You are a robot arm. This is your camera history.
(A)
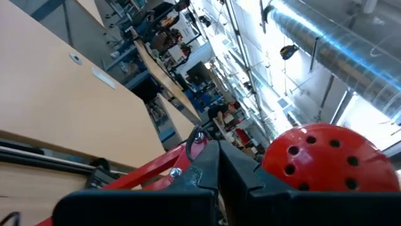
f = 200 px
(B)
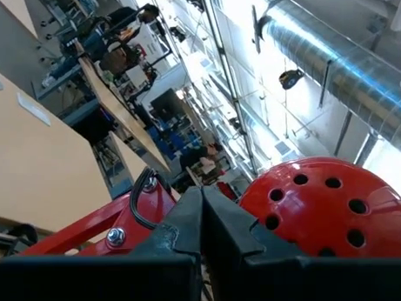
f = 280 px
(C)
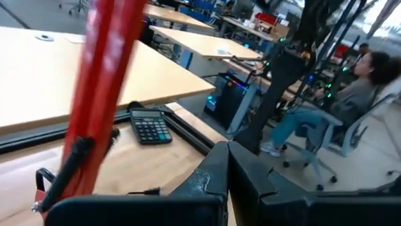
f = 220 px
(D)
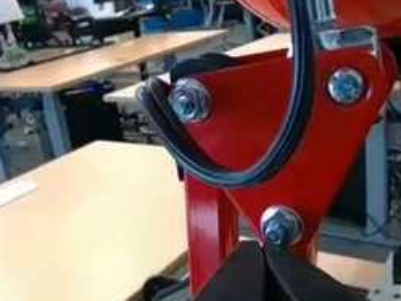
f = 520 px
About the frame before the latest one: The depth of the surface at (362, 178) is 2.66 metres.
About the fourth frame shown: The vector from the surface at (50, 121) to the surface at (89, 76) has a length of 0.40 metres.
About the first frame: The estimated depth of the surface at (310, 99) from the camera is 4.37 metres.
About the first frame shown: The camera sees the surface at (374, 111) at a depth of 2.70 metres.
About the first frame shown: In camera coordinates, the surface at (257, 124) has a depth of 5.61 metres.
